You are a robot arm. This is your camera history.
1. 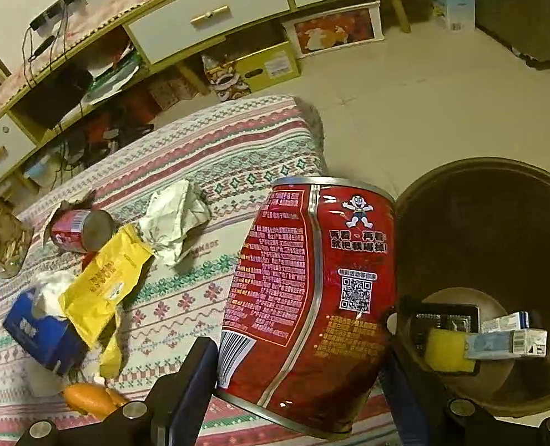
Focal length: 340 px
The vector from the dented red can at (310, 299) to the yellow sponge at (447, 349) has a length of 44.6 centimeters.
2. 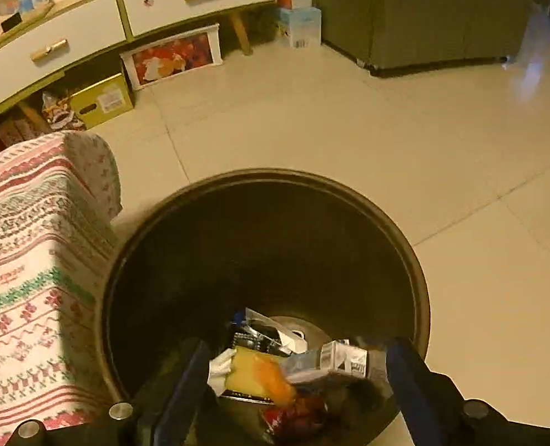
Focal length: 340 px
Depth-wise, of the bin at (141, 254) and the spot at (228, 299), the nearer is the bin at (141, 254).
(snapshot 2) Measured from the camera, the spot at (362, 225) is 29.4 centimeters away.
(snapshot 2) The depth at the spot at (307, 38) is 110.4 centimeters.
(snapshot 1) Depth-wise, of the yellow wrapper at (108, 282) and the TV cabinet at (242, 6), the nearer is the yellow wrapper.
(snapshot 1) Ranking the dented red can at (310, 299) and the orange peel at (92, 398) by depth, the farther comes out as the orange peel.
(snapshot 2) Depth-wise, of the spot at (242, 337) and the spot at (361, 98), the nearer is the spot at (242, 337).
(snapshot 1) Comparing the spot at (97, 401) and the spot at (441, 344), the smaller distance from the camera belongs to the spot at (97, 401).
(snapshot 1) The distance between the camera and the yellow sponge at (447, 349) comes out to 43.3 centimeters.
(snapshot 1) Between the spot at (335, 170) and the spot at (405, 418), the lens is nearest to the spot at (405, 418).
